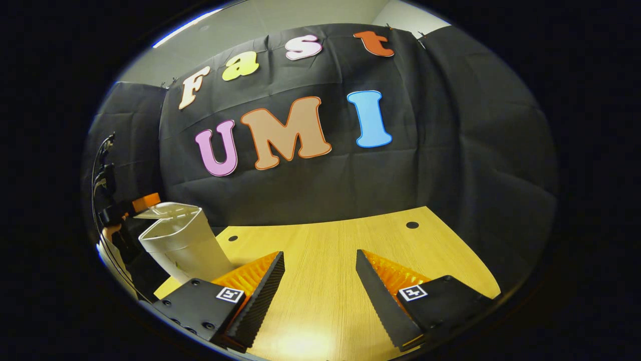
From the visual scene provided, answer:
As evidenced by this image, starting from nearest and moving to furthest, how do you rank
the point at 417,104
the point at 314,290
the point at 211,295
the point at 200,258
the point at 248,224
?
the point at 211,295 < the point at 200,258 < the point at 314,290 < the point at 417,104 < the point at 248,224

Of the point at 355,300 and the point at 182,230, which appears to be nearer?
the point at 182,230

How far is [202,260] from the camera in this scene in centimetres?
33.1

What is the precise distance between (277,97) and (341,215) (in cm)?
71.8

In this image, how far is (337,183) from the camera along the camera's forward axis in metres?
0.743

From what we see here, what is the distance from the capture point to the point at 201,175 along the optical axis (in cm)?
76.4

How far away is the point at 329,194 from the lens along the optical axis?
765mm

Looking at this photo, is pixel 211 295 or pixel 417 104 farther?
pixel 417 104

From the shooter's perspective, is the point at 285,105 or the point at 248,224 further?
the point at 248,224

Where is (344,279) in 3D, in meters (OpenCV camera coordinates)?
(0.085, 0.280, 0.427)

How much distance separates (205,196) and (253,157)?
0.427 meters

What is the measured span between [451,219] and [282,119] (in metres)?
1.133

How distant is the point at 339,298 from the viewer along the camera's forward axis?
1.168 feet

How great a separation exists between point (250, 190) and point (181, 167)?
52.7 centimetres

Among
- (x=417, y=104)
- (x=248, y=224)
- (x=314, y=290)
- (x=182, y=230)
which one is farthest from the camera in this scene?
(x=248, y=224)

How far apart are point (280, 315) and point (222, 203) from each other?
73.6 centimetres

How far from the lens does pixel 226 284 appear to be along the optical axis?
8.4cm

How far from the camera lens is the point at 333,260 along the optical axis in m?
0.526

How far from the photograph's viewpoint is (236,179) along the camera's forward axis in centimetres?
76.8

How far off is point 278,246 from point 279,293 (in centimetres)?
27.3

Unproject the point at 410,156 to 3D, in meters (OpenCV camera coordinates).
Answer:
(0.442, -0.210, 0.661)

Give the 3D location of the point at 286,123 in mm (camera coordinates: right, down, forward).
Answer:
(-133, -364, 658)

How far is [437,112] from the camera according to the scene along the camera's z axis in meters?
0.552
